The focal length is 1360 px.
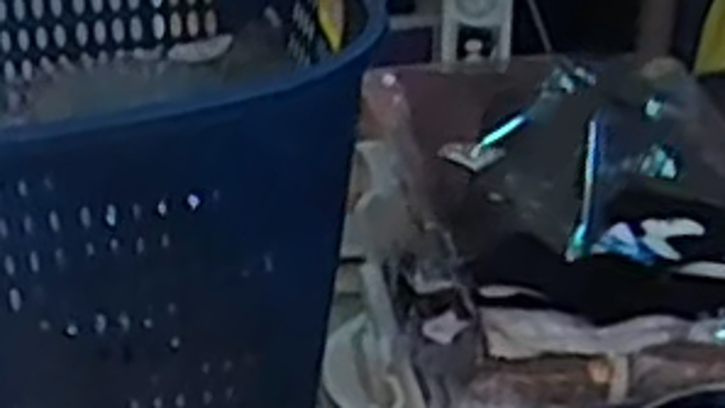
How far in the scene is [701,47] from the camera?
2.405 meters

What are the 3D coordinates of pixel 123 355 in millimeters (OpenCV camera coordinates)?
(-159, 101, 892)

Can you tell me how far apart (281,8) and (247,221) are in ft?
1.115

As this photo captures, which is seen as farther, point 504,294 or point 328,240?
point 504,294

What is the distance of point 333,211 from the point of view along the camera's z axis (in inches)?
33.12

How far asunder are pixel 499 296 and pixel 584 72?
21.6 centimetres

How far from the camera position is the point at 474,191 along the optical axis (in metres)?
1.055

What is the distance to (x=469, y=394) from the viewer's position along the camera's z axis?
0.986m

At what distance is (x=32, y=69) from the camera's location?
1144 millimetres

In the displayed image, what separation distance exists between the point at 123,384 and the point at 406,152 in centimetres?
36.8

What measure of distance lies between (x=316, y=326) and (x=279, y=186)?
0.131 m

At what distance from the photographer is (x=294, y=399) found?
94.4 cm

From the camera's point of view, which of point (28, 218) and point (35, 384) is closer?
point (28, 218)

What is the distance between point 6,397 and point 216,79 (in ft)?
1.169

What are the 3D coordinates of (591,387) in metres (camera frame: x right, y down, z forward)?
(0.160, 0.129, 0.987)

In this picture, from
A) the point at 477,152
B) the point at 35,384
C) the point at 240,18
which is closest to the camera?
the point at 35,384

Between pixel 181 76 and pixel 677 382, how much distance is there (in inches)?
18.01

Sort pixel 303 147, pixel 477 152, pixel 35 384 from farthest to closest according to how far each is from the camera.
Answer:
pixel 477 152, pixel 35 384, pixel 303 147

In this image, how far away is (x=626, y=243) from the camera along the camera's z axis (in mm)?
968

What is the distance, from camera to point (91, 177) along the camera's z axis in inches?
31.46

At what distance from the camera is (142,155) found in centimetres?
79.0

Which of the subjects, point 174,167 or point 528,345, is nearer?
point 174,167

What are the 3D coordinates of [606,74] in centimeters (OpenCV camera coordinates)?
(18.9, -10.1, 109.9)
